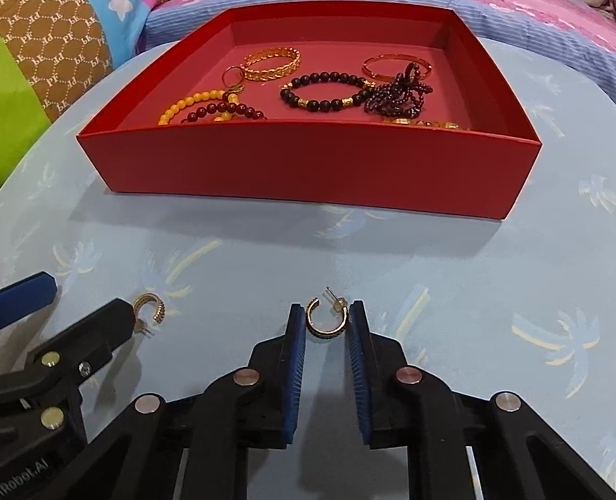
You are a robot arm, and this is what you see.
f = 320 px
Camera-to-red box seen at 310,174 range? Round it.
14cm
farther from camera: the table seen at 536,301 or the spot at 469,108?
The spot at 469,108
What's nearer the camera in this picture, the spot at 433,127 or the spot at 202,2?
The spot at 433,127
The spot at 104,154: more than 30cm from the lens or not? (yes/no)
No
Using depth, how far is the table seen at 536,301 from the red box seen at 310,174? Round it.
12cm
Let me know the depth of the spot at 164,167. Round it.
16cm
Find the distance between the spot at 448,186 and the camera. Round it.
13cm
